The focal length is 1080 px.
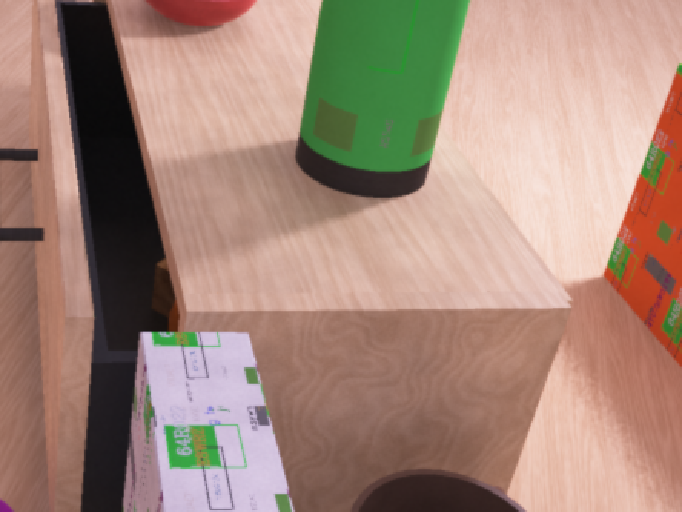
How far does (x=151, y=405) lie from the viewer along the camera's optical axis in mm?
366

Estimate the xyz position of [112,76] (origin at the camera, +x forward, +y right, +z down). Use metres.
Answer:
(0.840, -0.179, -0.141)

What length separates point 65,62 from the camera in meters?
0.708

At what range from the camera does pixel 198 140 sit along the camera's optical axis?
21.85 inches

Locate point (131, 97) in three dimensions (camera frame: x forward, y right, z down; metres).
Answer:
(0.602, -0.118, -0.089)

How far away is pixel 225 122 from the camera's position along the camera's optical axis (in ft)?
1.898

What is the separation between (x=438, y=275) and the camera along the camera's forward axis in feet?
1.589

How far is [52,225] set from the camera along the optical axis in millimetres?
520

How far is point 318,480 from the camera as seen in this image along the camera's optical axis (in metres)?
0.500

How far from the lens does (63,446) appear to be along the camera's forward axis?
0.474 metres

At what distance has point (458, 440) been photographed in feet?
1.670
